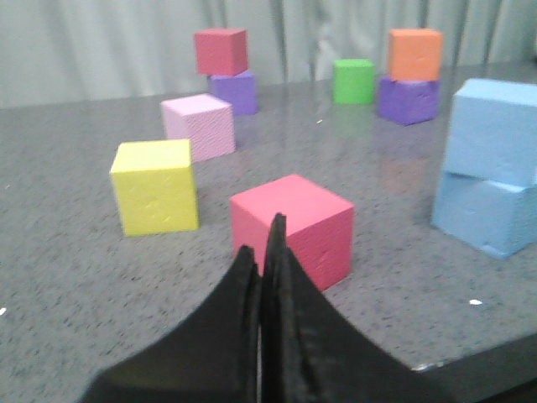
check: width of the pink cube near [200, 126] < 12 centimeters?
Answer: Yep.
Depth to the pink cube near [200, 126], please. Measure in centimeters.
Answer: Approximately 46.1 centimeters.
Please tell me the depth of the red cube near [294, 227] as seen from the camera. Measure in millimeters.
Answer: Approximately 246 millimeters.
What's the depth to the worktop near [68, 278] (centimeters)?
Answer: Approximately 29.8 centimeters.
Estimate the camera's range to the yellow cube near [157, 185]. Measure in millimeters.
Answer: Approximately 326 millimeters.
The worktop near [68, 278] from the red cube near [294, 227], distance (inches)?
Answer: Approximately 6.8 inches.
